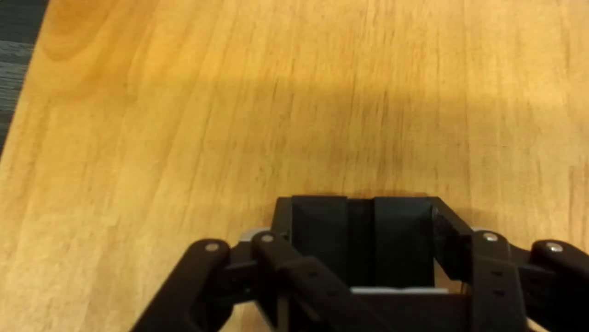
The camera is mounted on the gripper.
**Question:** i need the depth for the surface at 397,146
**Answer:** 17.7 cm

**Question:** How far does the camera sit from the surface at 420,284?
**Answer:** 15.0 cm

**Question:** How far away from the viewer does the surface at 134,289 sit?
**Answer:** 16.6 cm

